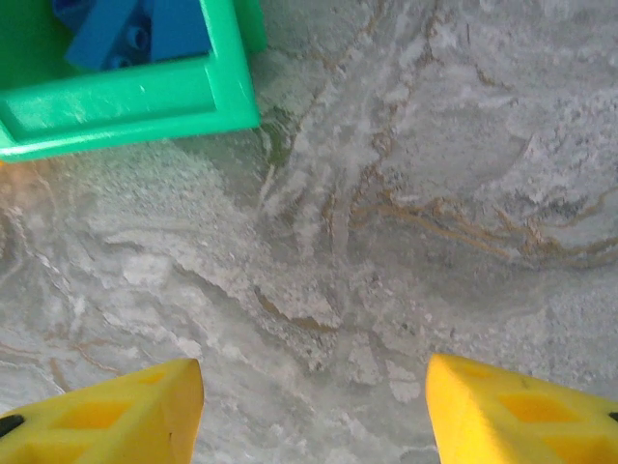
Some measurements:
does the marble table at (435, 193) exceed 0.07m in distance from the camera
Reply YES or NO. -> YES
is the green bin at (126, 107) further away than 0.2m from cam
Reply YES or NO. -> NO
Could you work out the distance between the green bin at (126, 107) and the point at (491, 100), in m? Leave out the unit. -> 0.155
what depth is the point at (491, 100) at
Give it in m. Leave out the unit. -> 0.166
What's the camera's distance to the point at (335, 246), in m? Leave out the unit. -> 0.164
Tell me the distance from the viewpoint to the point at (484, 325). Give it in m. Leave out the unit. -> 0.148
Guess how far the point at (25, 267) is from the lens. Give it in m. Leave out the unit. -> 0.188
